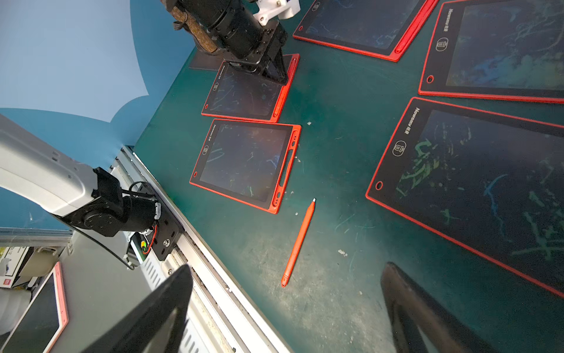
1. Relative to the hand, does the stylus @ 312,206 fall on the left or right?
right
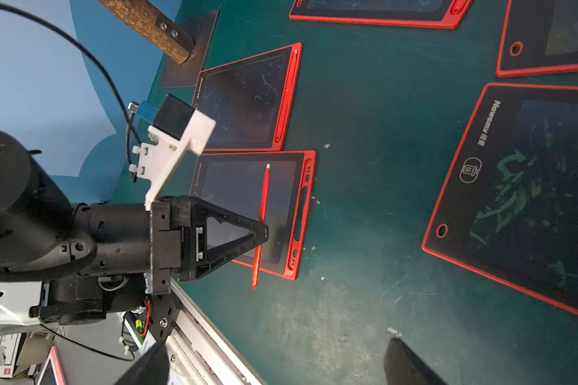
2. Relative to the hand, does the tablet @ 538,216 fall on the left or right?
right
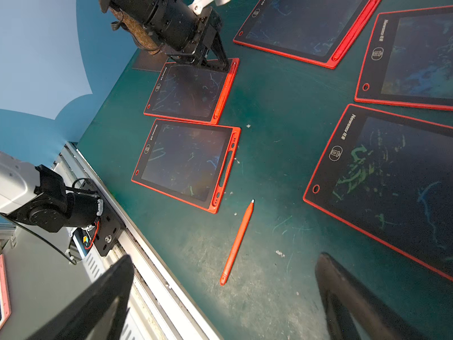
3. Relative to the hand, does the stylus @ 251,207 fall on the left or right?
right
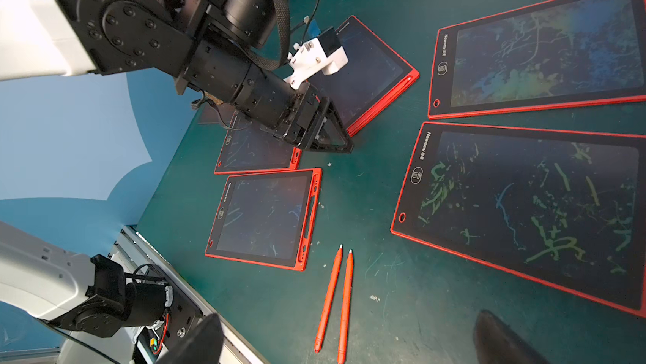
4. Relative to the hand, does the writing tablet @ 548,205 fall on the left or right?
right
